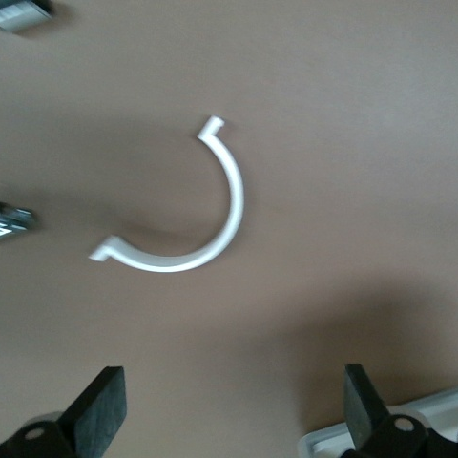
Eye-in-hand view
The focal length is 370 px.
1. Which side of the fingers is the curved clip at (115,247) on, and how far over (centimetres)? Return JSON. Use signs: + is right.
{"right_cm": -14.0}
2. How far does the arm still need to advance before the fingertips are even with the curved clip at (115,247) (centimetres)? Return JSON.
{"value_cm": 22.4}
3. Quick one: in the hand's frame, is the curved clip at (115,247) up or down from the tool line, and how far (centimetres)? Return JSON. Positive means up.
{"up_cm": 2.8}
